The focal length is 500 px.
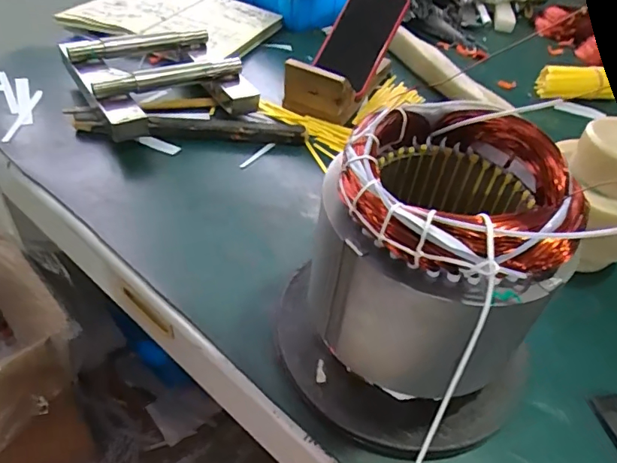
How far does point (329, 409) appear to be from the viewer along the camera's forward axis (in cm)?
34.6

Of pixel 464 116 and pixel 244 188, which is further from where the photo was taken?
pixel 244 188

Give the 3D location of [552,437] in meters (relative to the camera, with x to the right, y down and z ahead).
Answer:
(0.172, 0.145, 0.350)

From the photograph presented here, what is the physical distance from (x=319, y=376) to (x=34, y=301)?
59.5 centimetres

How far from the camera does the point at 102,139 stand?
0.557 meters

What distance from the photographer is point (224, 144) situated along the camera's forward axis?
0.569 m

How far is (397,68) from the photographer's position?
29.15 inches

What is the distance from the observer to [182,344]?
0.536 metres

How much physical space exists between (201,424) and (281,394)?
2.486ft

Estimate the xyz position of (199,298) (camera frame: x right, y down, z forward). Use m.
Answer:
(-0.092, 0.057, 0.419)

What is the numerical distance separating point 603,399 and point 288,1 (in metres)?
0.700

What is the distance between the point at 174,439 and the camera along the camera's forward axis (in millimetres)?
1019

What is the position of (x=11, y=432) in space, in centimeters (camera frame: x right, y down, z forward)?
(-41.3, 28.0, 69.2)

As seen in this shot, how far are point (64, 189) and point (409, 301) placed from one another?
384 mm

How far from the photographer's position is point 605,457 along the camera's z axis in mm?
344

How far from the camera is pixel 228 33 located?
0.749 m

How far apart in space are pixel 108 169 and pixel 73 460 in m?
0.739

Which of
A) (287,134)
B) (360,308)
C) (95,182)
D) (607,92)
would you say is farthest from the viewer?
(607,92)

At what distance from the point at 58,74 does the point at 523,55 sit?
0.713m

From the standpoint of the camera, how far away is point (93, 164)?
0.534 meters

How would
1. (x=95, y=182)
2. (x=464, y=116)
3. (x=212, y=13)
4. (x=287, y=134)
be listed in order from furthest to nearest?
1. (x=212, y=13)
2. (x=287, y=134)
3. (x=95, y=182)
4. (x=464, y=116)

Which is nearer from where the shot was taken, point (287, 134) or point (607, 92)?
point (287, 134)

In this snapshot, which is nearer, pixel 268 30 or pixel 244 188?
pixel 244 188
